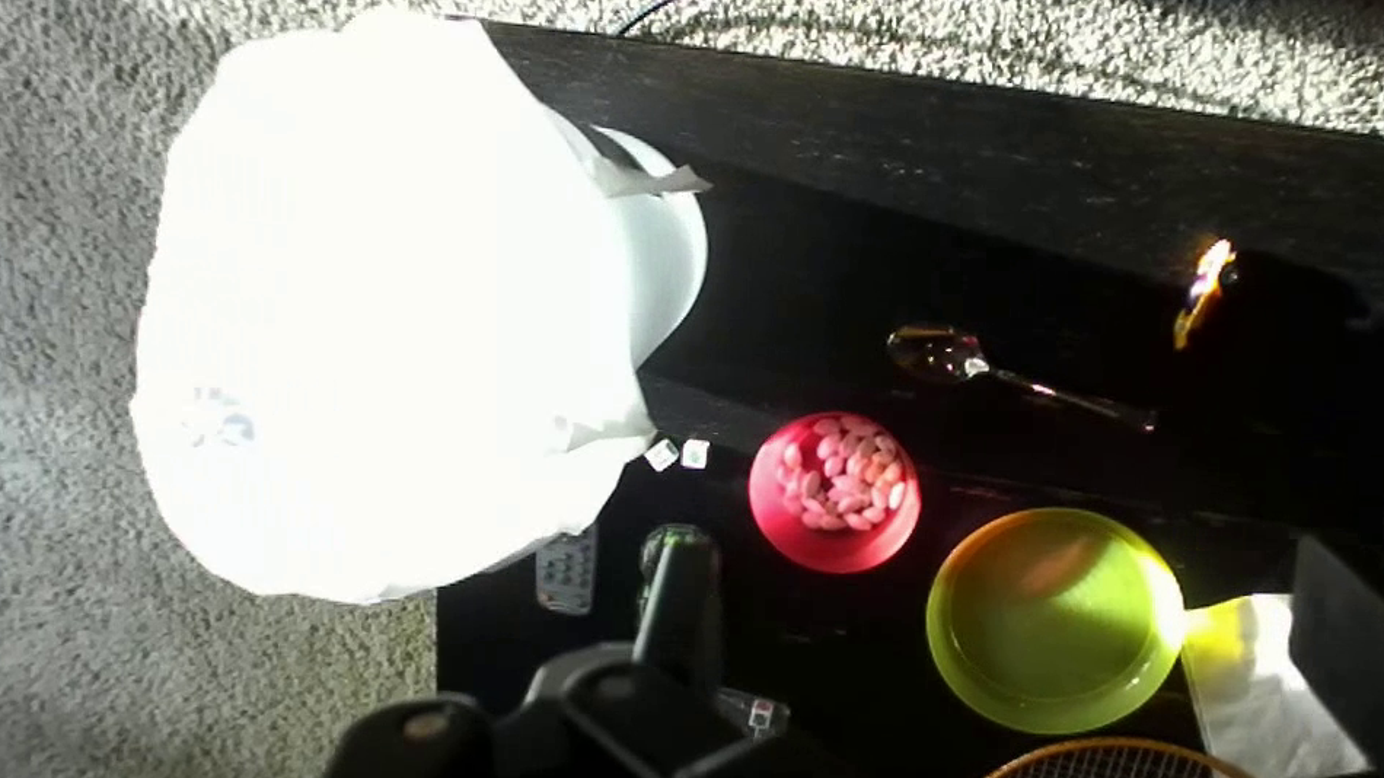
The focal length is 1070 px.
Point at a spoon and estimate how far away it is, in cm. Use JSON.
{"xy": [938, 356], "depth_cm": 76.5}
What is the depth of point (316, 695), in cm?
155.3
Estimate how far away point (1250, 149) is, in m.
0.690
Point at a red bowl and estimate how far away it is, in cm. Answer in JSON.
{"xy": [829, 549], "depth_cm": 79.5}
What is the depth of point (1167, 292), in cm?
72.7
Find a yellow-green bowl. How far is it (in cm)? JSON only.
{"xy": [1055, 593], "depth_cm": 81.3}
